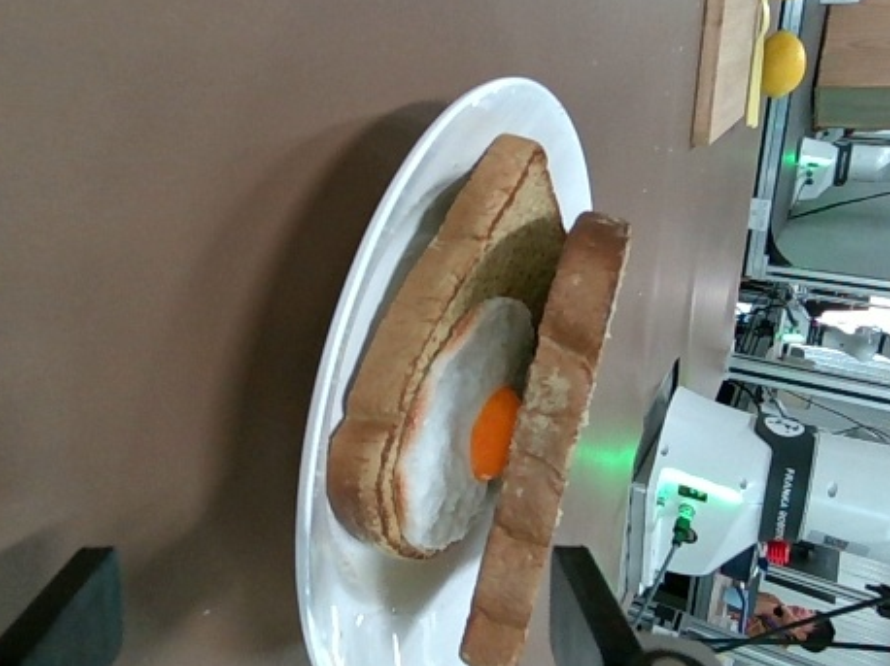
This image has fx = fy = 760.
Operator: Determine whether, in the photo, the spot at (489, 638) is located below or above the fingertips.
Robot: below
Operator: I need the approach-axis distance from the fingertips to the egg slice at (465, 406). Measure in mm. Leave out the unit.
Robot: 86
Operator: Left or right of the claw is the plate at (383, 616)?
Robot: right
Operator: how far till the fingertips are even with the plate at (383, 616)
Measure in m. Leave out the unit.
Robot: 0.089
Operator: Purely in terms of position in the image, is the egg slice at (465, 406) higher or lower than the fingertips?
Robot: higher
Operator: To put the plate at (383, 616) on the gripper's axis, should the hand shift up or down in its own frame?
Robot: down
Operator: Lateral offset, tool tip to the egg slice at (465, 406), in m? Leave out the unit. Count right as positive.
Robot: +0.037
